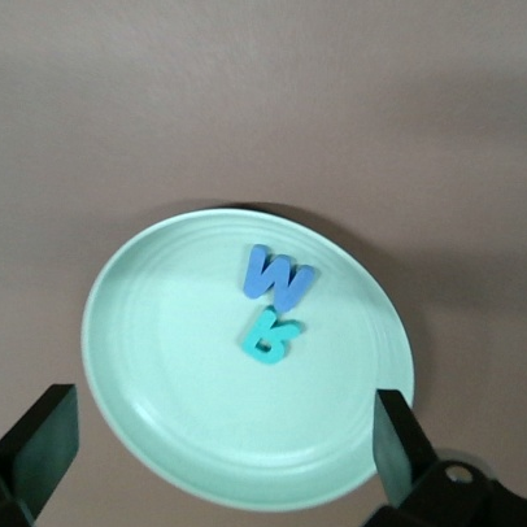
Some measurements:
- Rotate the picture 90 degrees anticlockwise: which edge, bottom or top, is the mint green plate at (x=164, y=399) now closer to?
- bottom
- A vertical line starts at the photo's centre and slides sideways. To cross the mint green plate at (x=164, y=399) before reaching a side edge, which way should it slide, right or left?
- left
